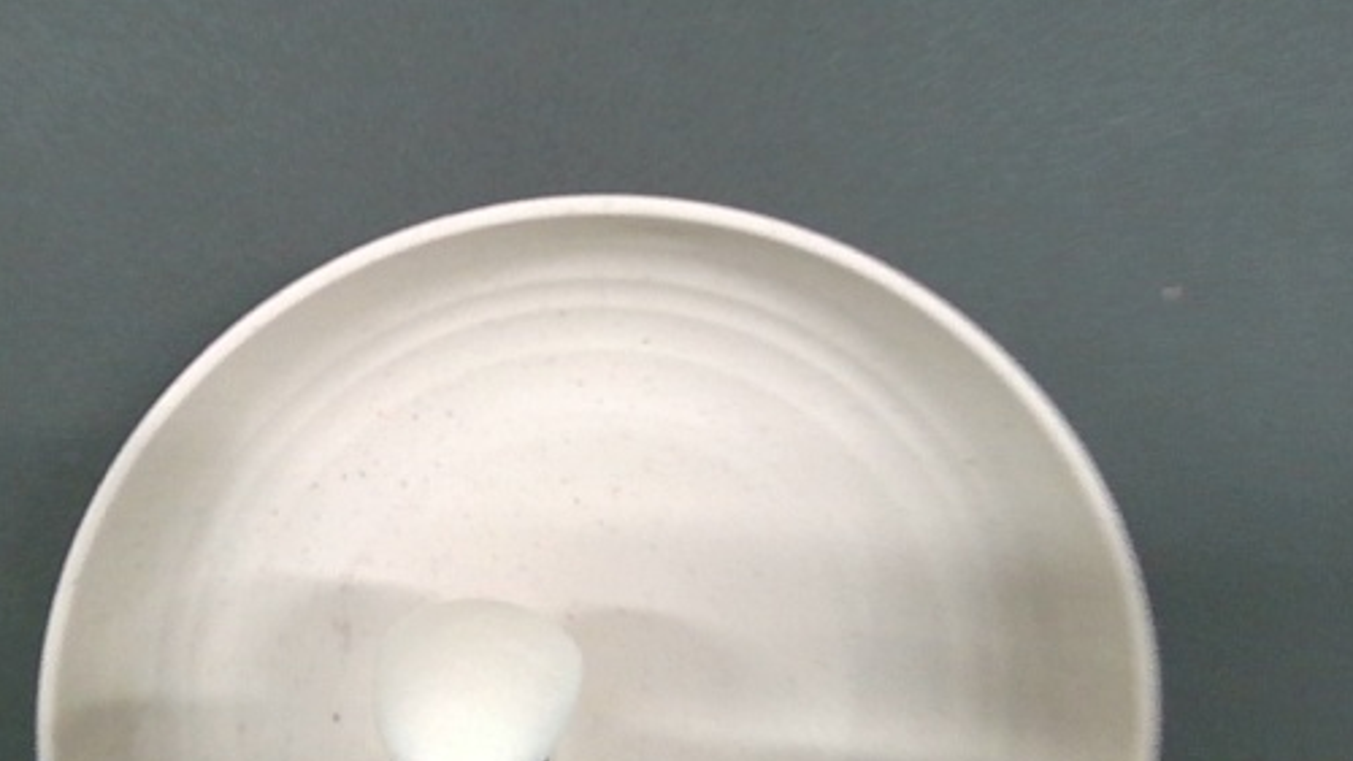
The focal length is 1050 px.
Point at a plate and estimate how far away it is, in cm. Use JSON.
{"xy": [829, 556], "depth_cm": 20.7}
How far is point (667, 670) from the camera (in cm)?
20.9
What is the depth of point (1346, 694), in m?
0.22
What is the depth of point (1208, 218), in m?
0.20
